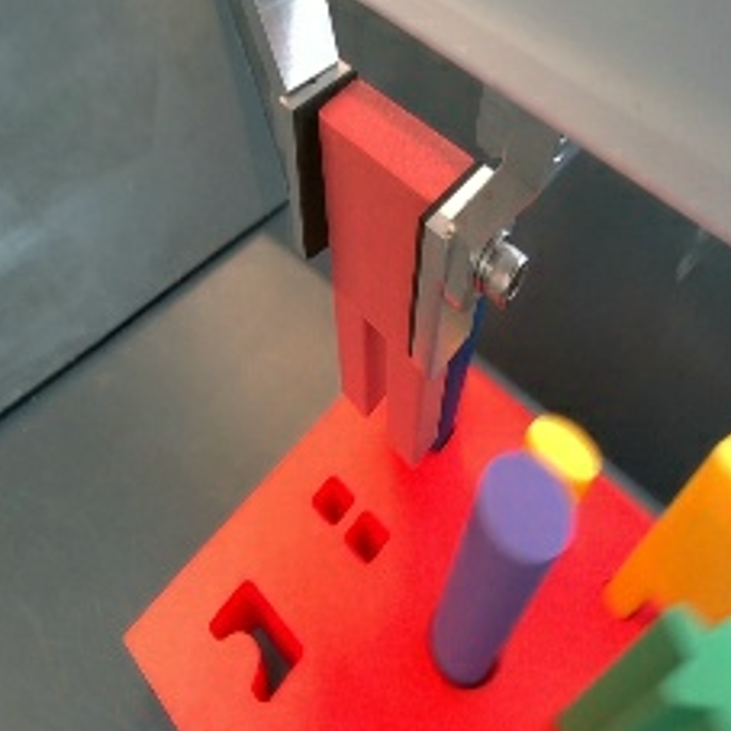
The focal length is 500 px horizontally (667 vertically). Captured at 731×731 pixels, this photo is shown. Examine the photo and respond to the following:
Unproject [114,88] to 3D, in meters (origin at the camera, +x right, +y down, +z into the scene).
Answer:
(-0.204, -0.169, 0.405)

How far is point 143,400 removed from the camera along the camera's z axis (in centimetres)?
36.6

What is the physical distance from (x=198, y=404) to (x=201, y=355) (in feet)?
0.118

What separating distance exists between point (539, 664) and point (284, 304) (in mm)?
280

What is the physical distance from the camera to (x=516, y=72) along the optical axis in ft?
0.248

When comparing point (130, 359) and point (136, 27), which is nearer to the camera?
point (130, 359)

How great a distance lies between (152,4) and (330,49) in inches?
15.18

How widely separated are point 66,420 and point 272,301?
16.9cm

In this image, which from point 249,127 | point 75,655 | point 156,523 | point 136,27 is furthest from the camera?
point 249,127

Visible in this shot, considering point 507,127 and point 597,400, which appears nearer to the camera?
point 507,127

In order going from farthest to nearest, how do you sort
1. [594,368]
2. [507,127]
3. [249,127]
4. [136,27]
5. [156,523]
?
1. [249,127]
2. [136,27]
3. [594,368]
4. [156,523]
5. [507,127]

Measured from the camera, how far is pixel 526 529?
16.7 cm

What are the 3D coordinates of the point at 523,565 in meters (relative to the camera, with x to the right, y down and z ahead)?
(0.052, 0.049, 0.164)

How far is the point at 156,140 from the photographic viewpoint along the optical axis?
1.381 ft

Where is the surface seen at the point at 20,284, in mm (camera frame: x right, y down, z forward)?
(-250, -44, 358)

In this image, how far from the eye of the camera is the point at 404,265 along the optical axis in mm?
130

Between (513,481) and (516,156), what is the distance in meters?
0.098

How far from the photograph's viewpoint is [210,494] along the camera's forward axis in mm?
332

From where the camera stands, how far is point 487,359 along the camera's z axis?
0.404m

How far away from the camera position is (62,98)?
1.257 feet

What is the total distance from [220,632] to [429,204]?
8.29 inches

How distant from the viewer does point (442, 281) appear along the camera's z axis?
116mm

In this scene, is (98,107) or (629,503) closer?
(629,503)
